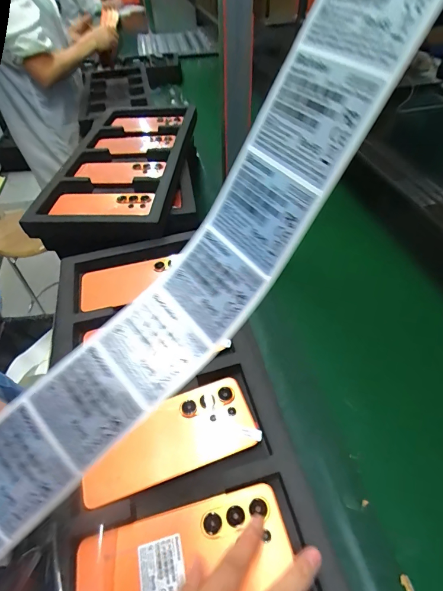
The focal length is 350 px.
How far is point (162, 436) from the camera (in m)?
0.338
